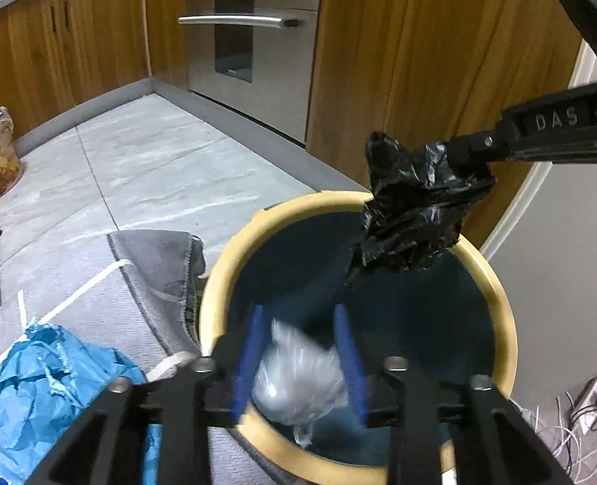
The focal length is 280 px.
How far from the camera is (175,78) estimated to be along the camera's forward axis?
36.69 inches

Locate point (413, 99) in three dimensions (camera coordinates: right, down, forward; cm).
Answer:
(18.3, -22.8, 38.7)

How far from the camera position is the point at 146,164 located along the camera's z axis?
0.745m

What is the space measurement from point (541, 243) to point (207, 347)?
1.179 feet

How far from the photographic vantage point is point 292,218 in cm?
25.8

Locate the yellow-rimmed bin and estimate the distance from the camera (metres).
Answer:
[501,309], 0.201 metres

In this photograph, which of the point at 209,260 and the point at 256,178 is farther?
the point at 256,178

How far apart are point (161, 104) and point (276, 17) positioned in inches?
33.39

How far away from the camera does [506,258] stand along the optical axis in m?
0.291

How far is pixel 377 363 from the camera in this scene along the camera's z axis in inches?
3.18

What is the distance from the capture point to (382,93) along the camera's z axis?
1.383 feet

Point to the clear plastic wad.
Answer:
(297, 376)

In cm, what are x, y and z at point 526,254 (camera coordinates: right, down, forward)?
(28.0, 1.5, 26.6)

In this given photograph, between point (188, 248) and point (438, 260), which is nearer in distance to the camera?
point (438, 260)

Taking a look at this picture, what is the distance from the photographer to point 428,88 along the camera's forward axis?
357mm

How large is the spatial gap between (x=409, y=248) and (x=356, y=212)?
11.0 centimetres

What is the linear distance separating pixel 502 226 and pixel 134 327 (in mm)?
407

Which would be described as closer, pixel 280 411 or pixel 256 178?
pixel 280 411

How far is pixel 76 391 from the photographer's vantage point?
0.135 m
